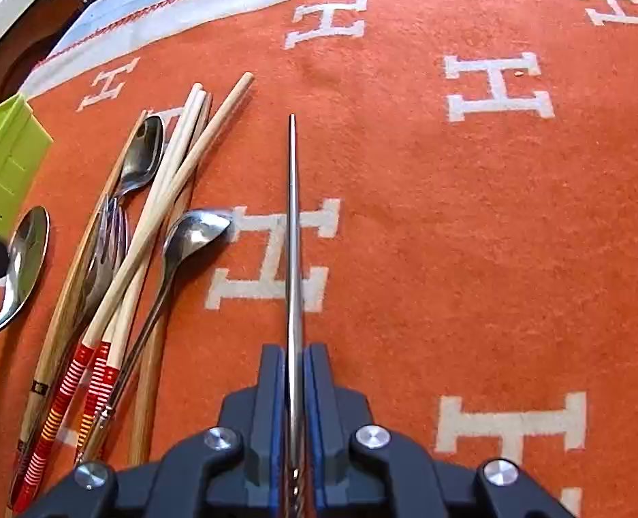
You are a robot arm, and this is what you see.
Q: The metal chopstick at (293, 220) and the spot at (84, 182): how much farther off is the second one, in centimetres? Return JSON.
A: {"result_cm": 6.6}
Q: The spot at (610, 278) and the spot at (221, 377): how much farther off is the second one, in centimetres? Return JSON.
A: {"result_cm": 2.6}
Q: The spot at (601, 214) and the spot at (45, 406): how much farther off is the second one, in centimetres? Return JSON.
A: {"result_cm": 2.3}
Q: distance camera the spot at (471, 120)
(Unit: centimetres) Return JSON.
A: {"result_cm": 15.5}
